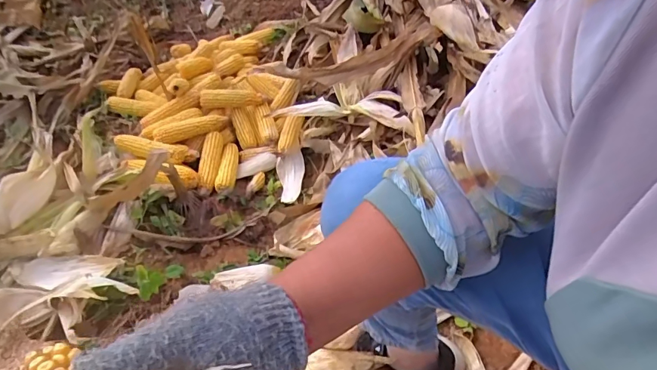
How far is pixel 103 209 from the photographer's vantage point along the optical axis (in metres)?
0.96

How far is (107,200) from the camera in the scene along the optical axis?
95.1 centimetres

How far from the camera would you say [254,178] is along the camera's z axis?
3.936ft

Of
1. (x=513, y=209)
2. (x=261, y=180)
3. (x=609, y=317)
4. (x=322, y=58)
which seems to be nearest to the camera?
(x=609, y=317)

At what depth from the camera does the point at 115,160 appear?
116.2 centimetres

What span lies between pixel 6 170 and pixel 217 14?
1251 millimetres

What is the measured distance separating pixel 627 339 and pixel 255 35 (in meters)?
1.66

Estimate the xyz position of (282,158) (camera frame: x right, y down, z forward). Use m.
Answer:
(-0.129, -0.076, 1.205)

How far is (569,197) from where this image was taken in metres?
0.26

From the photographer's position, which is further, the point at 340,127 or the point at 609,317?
the point at 340,127

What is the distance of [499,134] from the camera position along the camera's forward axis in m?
0.29

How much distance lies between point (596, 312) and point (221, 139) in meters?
1.10

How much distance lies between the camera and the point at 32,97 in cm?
138.4

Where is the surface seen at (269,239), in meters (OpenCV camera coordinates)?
(-0.147, 0.136, 1.056)

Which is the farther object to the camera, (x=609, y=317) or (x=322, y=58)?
(x=322, y=58)

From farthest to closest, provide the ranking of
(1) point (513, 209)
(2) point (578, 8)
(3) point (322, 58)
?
(3) point (322, 58)
(1) point (513, 209)
(2) point (578, 8)

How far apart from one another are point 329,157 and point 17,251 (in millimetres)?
739

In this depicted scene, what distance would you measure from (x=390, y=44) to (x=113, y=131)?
0.86 m

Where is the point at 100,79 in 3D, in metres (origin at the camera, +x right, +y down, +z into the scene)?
(-0.761, -0.352, 1.426)

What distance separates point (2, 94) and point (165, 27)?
70.9cm

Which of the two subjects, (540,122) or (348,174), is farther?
(348,174)

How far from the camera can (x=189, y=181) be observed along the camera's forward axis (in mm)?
1095

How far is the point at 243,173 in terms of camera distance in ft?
3.93
